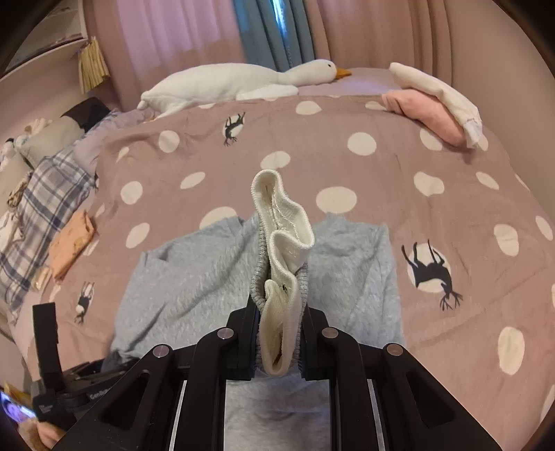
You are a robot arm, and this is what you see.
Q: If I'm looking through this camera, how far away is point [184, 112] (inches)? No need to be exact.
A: 21 inches
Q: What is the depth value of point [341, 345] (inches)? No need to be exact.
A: 3 inches
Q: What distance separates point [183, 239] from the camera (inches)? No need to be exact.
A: 13 inches
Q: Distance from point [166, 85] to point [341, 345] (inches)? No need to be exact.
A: 32 inches
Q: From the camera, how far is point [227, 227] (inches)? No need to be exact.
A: 13 inches
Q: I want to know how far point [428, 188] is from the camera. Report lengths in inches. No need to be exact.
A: 12 inches
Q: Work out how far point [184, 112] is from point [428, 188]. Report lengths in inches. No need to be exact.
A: 26 inches
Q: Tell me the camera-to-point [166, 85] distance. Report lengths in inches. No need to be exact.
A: 20 inches
